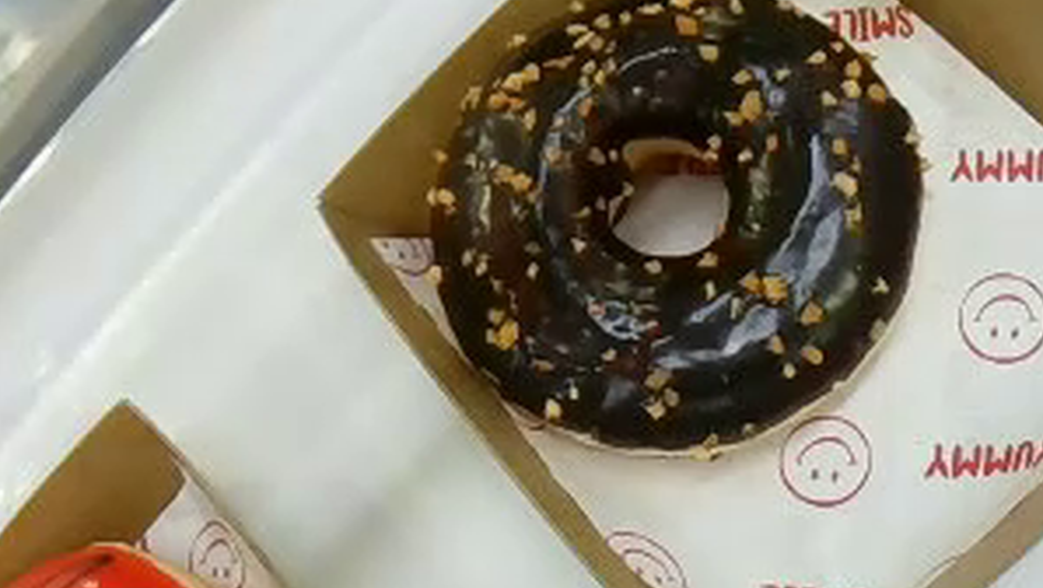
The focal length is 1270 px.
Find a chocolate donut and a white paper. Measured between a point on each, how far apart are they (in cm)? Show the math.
Chocolate donut: at (635, 348), depth ~ 22.7 cm
White paper: at (782, 547), depth ~ 23.4 cm
Offset in the image plane ~ 4.5 cm
Depth offset = 23.4 - 22.7 = 0.7 cm
Total distance = sqrt(offset in the image plane**2 + depth offset**2) = sqrt(4.5**2 + 0.7**2) = 4.6 cm
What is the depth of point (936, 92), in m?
0.24
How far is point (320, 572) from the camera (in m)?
0.26
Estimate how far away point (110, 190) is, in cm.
28.6
